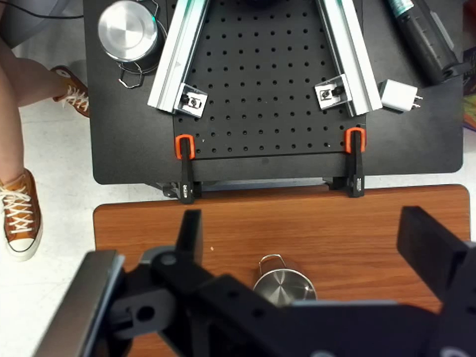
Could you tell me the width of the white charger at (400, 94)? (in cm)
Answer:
about 5.5 cm
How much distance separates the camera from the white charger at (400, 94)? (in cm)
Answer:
about 56.3 cm
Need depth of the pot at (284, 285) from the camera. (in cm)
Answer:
about 57.0 cm
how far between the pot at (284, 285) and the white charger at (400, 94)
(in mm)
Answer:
about 347 mm
